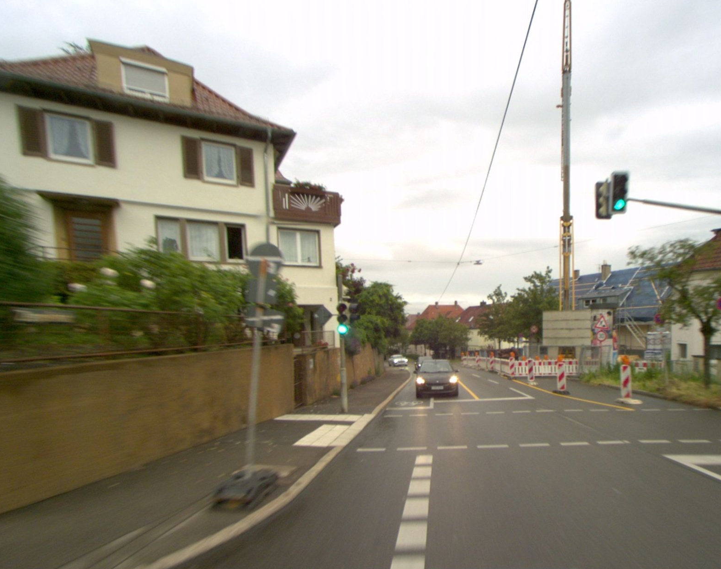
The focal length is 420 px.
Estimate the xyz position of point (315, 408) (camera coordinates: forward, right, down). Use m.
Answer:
(13.34, -1.35, 3.97)

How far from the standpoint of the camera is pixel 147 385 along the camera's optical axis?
6.25 meters

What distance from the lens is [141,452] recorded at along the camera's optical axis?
19.7 feet

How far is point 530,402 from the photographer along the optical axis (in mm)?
12802

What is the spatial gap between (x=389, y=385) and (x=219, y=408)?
15229mm

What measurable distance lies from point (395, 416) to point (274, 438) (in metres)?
4.22

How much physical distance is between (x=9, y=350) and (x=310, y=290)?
12343 millimetres

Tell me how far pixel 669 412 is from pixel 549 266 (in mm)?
24116

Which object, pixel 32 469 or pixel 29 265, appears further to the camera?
pixel 29 265

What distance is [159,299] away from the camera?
774cm

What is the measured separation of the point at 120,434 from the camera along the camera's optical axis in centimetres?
569

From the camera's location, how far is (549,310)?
32.3m

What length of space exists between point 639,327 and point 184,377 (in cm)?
3808

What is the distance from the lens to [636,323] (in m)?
33.3

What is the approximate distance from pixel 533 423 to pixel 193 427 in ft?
23.6

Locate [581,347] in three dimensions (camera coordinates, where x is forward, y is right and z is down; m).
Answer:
(25.35, 14.63, 3.98)

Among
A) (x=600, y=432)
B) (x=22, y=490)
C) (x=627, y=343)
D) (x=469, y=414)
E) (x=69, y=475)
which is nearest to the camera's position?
(x=22, y=490)

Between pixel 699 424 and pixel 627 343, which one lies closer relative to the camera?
pixel 699 424

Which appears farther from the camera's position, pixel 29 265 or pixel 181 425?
pixel 181 425

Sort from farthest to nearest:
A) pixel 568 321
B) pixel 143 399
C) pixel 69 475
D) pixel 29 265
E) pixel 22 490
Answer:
pixel 568 321 → pixel 143 399 → pixel 29 265 → pixel 69 475 → pixel 22 490

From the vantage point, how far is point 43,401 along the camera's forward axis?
15.8ft

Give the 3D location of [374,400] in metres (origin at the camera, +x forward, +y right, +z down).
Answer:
(15.36, 0.58, 4.33)

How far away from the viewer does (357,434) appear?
906cm
